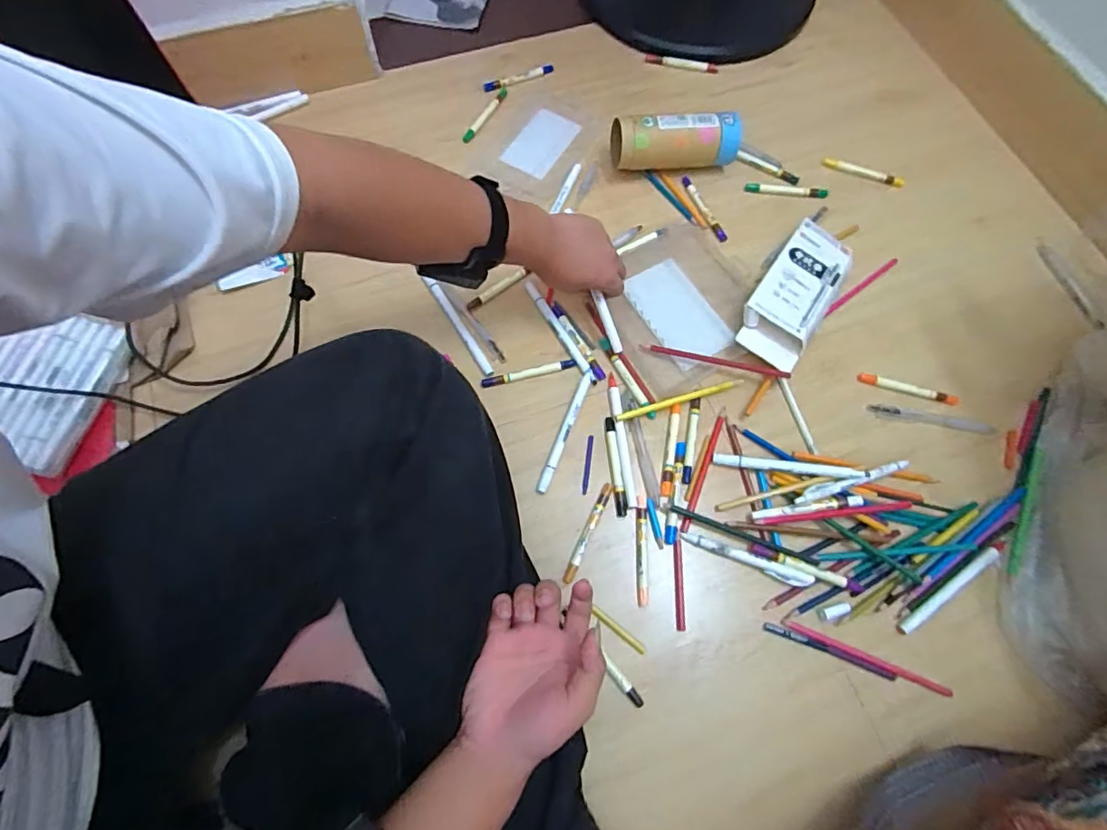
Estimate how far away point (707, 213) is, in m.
0.667
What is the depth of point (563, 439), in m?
0.558
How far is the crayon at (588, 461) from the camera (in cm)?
55.7
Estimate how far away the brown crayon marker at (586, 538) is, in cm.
52.9
